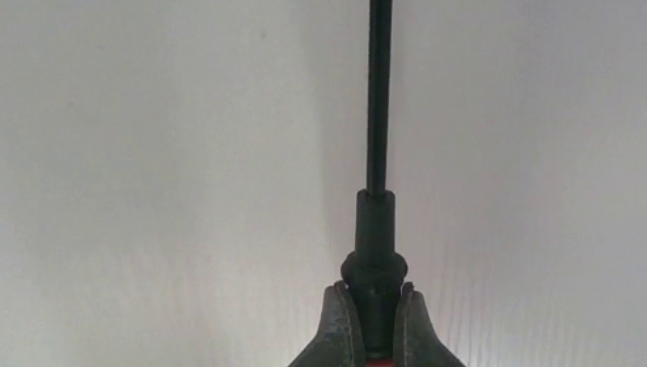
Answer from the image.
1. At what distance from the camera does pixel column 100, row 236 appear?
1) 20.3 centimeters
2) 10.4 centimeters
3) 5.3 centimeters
1
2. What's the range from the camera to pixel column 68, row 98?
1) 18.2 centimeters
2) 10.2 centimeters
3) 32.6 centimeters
1
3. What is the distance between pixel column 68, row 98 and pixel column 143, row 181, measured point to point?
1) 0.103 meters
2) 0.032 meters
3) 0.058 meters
2
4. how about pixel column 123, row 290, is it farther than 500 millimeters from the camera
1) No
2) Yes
1
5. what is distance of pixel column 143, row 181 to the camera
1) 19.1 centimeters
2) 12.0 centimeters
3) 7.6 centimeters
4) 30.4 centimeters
1
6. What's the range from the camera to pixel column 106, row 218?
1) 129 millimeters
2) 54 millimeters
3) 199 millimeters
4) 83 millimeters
3
